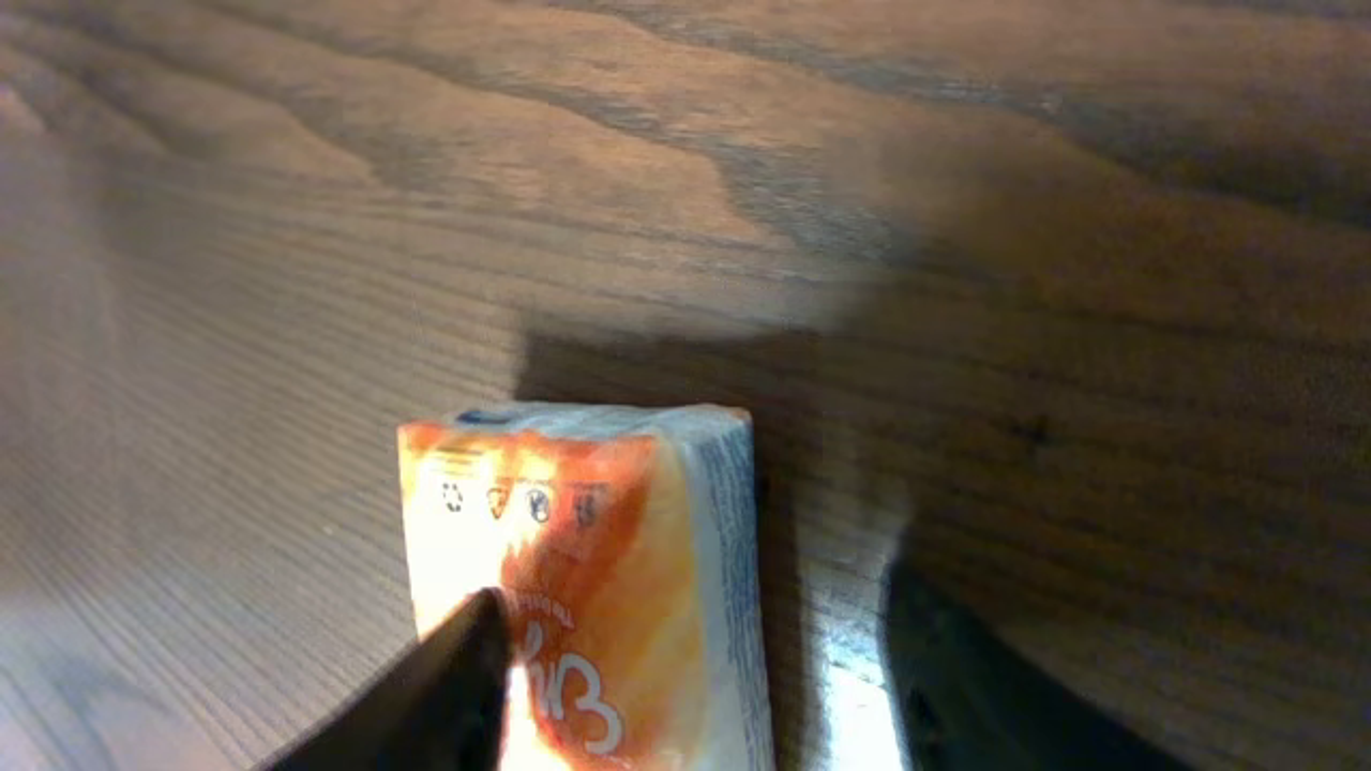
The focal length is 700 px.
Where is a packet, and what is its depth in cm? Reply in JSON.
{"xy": [579, 504], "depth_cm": 8.7}
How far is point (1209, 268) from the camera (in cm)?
7.4
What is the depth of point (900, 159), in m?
0.089
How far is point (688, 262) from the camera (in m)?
0.107
